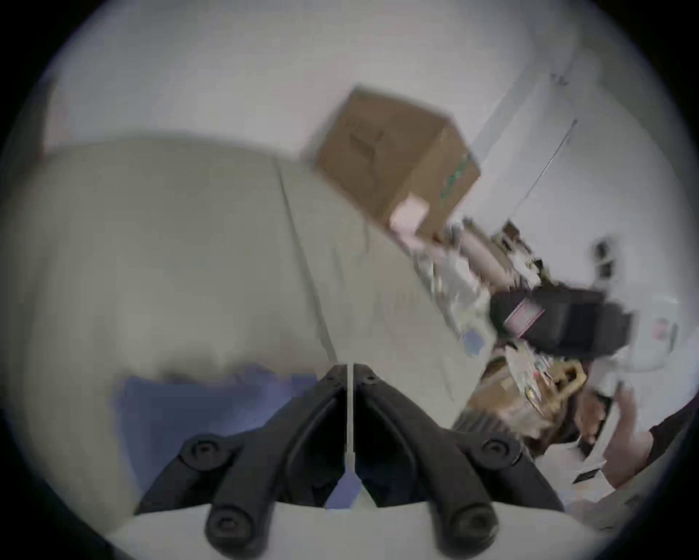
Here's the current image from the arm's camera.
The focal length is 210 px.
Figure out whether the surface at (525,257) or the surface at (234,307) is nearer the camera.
the surface at (234,307)
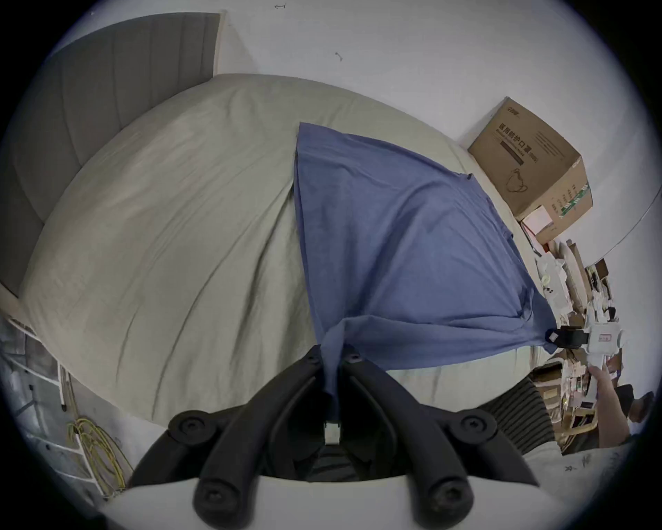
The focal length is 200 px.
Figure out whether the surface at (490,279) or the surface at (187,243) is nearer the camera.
the surface at (187,243)
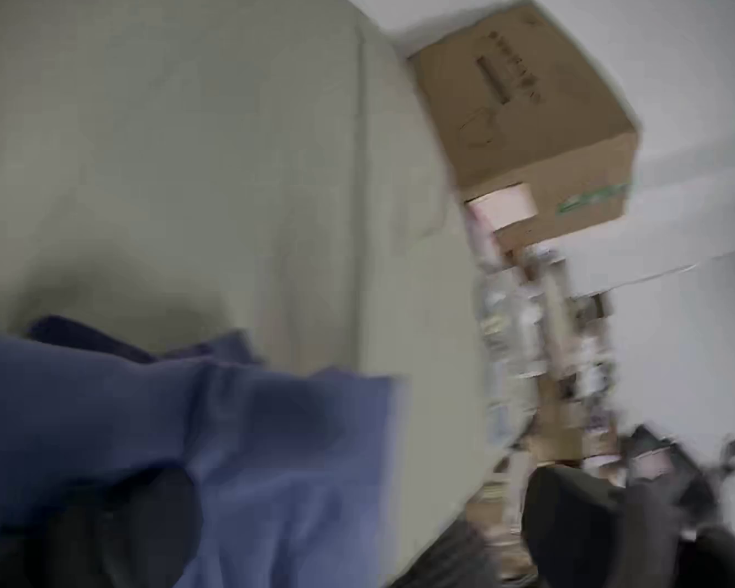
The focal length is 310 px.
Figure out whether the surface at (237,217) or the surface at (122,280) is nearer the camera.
the surface at (122,280)
